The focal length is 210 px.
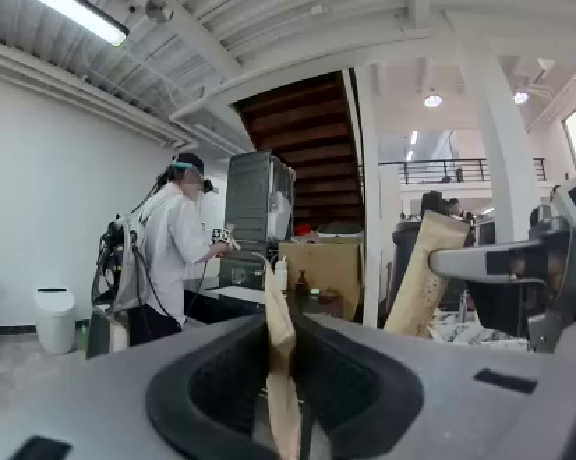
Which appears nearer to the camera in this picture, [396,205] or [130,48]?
[130,48]

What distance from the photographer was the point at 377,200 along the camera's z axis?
136.1 cm

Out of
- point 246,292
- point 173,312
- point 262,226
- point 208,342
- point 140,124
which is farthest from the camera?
point 140,124

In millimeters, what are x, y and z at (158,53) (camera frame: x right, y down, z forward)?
(-1237, -1685, 1417)

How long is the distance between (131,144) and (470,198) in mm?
7980

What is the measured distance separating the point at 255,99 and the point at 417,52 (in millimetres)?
1693

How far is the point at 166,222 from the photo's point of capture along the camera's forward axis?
825 millimetres

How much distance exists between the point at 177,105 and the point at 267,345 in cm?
283.7

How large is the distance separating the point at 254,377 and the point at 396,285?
157.8cm

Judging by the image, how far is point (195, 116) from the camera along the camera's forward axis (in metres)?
2.339

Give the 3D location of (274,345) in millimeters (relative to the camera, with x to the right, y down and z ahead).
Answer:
(-6, 57, 97)

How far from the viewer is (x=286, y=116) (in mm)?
2239

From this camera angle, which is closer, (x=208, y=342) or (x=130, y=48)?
(x=208, y=342)

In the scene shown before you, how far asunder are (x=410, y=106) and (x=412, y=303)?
7.227 m

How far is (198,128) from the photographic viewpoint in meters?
2.405

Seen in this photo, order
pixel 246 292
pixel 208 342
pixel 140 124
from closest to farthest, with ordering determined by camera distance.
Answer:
pixel 208 342, pixel 246 292, pixel 140 124

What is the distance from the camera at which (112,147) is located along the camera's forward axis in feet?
6.397

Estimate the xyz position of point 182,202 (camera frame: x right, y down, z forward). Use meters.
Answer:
(-0.470, -0.117, 0.863)

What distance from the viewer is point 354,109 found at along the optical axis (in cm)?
202.7

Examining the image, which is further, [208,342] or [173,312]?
[173,312]

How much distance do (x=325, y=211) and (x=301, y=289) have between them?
2.295 m

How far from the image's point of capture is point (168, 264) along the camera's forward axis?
2.759 feet

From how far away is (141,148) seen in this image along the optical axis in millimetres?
2321
